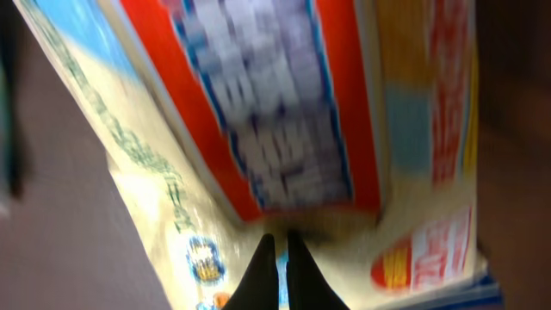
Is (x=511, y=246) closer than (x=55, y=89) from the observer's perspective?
No

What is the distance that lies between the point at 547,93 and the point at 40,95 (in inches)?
7.45

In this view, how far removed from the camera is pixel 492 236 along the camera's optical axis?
12.5 cm

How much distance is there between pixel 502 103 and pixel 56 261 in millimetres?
197

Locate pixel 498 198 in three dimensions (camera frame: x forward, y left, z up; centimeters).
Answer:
(11.9, -9.7, -1.9)

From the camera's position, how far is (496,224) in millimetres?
123

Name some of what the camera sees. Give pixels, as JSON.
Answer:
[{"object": "bag", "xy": [284, 113]}]

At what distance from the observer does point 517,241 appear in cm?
12.6

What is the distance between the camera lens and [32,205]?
11.5 centimetres

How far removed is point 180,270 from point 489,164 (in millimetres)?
134

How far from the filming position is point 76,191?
0.113 m

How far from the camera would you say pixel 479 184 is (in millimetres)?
116

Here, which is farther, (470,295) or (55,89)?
(470,295)

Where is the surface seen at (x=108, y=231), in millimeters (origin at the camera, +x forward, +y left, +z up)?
(119, 71, -33)

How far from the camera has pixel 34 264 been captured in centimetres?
12.4

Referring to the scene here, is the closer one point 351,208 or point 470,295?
point 351,208

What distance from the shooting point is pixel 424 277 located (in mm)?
115

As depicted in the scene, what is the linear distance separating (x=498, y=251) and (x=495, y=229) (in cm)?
1.3
